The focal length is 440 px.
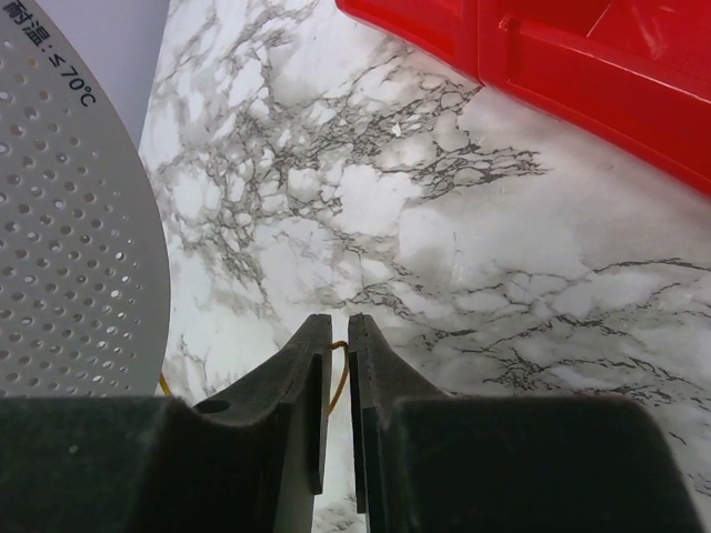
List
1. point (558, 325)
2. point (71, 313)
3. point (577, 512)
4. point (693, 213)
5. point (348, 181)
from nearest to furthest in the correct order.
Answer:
1. point (577, 512)
2. point (71, 313)
3. point (693, 213)
4. point (558, 325)
5. point (348, 181)

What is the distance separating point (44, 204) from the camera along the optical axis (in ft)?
0.32

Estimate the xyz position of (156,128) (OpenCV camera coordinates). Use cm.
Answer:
(-25.0, -17.4, 53.5)

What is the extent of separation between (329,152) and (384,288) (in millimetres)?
104

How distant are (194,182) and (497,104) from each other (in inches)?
12.56

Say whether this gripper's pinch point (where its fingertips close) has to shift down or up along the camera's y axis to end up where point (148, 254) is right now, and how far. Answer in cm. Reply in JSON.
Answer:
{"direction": "up", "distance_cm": 2.3}

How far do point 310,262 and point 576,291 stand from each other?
0.532ft

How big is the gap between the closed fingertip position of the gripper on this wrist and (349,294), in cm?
10.2

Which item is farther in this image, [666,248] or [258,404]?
[666,248]

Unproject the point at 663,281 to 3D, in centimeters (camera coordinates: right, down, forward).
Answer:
(10.2, 0.4, 14.5)

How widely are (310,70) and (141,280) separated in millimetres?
244

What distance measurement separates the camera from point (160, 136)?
51.7 centimetres

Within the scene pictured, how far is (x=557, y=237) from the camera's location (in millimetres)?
172

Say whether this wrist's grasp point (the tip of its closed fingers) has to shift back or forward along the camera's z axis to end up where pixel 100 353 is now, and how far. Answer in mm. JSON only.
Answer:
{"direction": "back", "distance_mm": 33}

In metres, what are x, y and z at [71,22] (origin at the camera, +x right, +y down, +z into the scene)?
(-0.362, -0.311, 0.544)

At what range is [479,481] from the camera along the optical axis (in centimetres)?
3.0

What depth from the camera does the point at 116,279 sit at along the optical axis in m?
0.11

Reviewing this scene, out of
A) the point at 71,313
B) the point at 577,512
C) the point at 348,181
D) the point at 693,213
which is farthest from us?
the point at 348,181

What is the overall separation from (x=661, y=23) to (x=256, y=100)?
29.0cm

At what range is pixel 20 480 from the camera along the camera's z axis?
31 mm

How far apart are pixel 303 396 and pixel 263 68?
13.50 inches

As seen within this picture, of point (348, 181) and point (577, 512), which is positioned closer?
point (577, 512)

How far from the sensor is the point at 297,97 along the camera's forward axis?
31.9 cm

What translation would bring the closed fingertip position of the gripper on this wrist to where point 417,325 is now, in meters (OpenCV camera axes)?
(0.035, 0.008, 0.065)

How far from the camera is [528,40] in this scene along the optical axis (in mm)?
140

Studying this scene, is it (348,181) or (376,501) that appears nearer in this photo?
(376,501)

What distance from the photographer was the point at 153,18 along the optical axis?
0.60m
